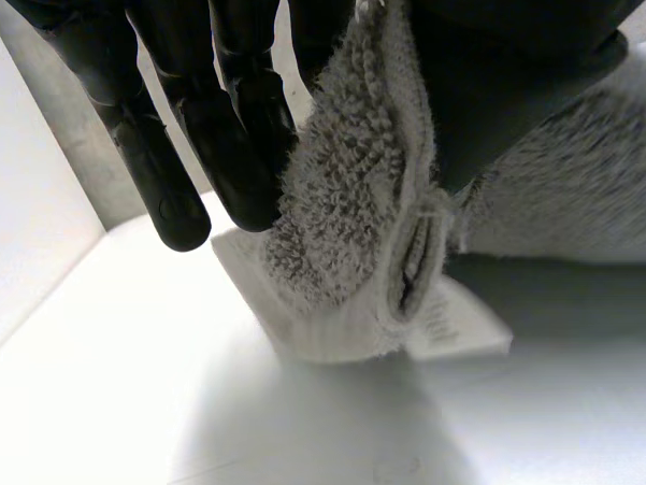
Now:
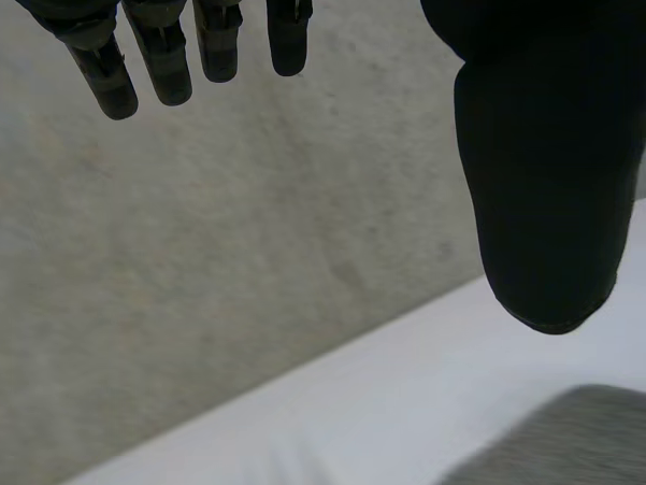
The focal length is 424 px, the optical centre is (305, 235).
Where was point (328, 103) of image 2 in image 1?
out of view
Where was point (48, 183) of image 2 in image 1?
out of view
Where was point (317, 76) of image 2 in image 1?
out of view
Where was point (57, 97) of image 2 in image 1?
out of view
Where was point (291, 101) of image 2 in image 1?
out of view
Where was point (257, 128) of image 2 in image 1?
out of view
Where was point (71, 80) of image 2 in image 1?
out of view
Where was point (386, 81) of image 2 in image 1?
out of view
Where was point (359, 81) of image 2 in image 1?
out of view
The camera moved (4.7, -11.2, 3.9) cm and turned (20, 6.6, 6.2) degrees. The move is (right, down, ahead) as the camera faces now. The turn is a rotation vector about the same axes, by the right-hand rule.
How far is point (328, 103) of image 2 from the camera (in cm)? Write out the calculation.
In image 1: out of view, so can't triangulate
Depth by eye: about 67.9 cm
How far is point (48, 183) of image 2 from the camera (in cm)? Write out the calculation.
In image 1: out of view, so can't triangulate
Depth by eye: about 58.1 cm
